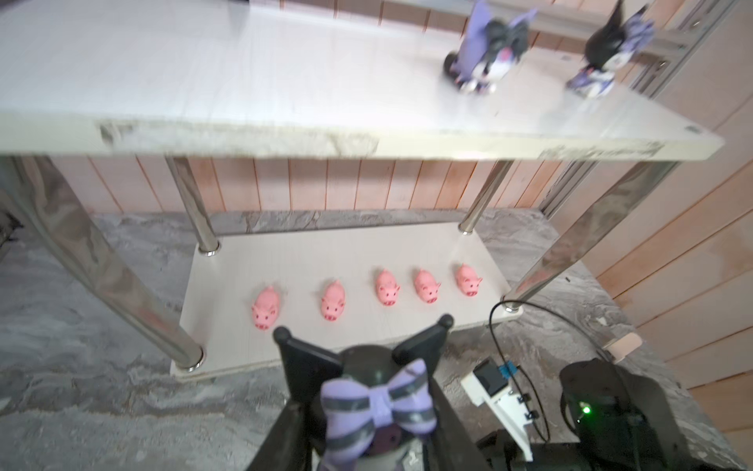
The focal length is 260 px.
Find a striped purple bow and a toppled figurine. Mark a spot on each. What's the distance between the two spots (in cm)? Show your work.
Striped purple bow: at (362, 409), depth ≈ 6.5 cm
Toppled figurine: at (388, 288), depth ≈ 37.7 cm
Difference across the image ≈ 3.8 cm
Depth difference = 37.7 - 6.5 = 31.2 cm
Straight-line distance = √(difference across the image² + depth difference²) = √(3.8² + 31.2²) = 31.4 cm
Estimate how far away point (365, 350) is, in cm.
8.0
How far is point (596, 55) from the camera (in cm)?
21.2
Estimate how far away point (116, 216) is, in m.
0.490
